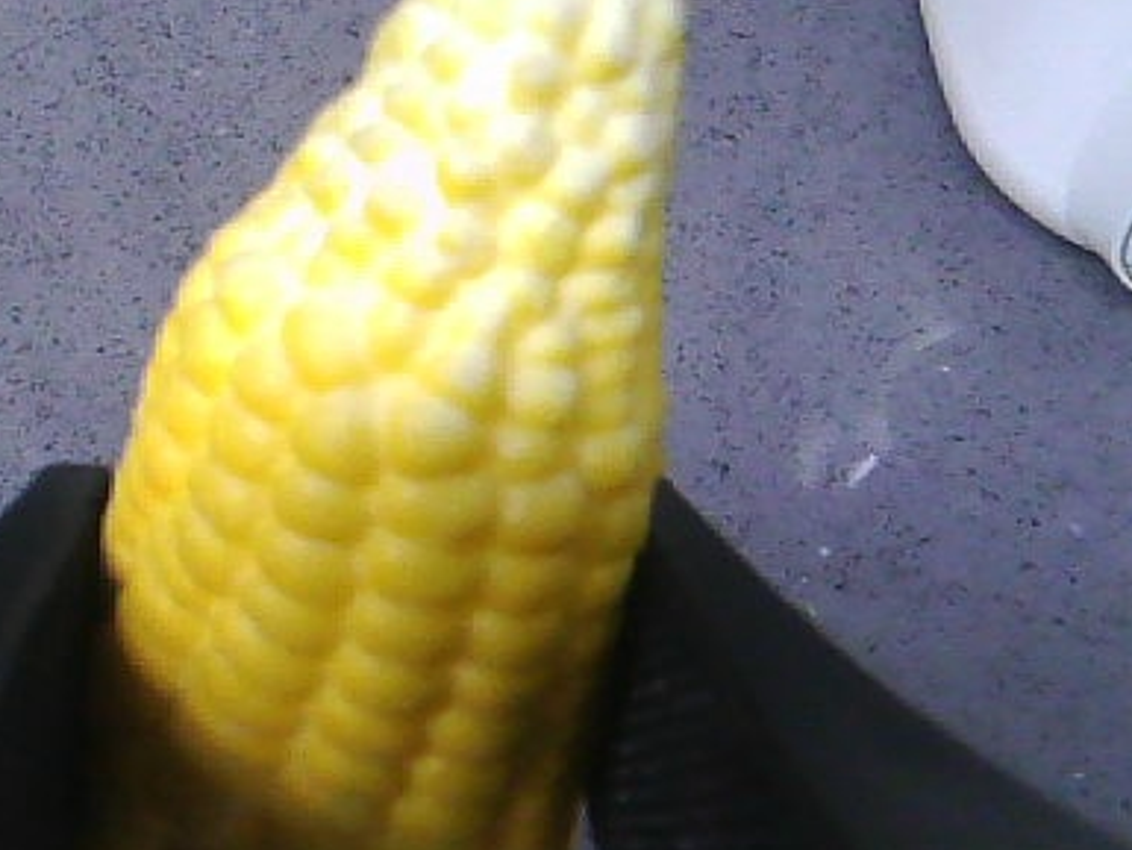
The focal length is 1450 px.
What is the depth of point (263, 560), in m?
0.094
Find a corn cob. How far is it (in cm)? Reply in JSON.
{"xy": [392, 463], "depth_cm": 9.1}
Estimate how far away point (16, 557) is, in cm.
9.7
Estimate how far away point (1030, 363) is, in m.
0.457
